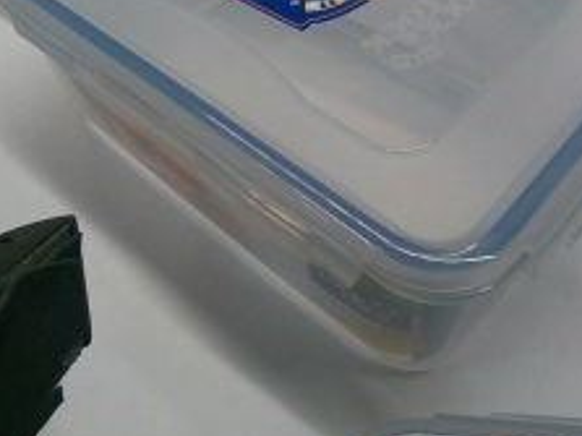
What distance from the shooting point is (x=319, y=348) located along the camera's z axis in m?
0.172

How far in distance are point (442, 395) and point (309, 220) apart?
73 millimetres

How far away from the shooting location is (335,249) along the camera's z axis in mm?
122

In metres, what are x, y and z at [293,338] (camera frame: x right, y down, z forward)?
(0.001, 0.036, 0.174)

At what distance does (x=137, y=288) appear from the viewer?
0.620 ft

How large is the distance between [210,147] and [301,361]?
71 millimetres

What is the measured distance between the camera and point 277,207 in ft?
0.425

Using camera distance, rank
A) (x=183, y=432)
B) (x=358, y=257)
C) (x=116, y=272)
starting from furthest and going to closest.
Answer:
(x=116, y=272), (x=183, y=432), (x=358, y=257)

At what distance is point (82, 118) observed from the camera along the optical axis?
0.237m

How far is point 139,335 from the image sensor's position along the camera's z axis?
0.179 meters

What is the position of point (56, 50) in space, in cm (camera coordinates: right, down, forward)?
(-7.1, -5.1, 17.2)

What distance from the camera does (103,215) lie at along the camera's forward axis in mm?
207

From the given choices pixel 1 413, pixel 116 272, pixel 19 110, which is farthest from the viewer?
pixel 19 110

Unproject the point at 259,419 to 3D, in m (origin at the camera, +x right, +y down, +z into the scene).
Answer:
(-0.009, 0.056, 0.162)

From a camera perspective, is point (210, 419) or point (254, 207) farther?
point (210, 419)

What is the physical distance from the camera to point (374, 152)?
0.126 metres

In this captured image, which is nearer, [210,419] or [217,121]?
[217,121]

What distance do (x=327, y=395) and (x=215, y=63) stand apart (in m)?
0.097

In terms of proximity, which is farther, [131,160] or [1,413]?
[131,160]

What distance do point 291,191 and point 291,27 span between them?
5.2 cm

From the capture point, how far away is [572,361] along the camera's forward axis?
0.162 meters

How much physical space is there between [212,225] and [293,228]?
0.076 meters
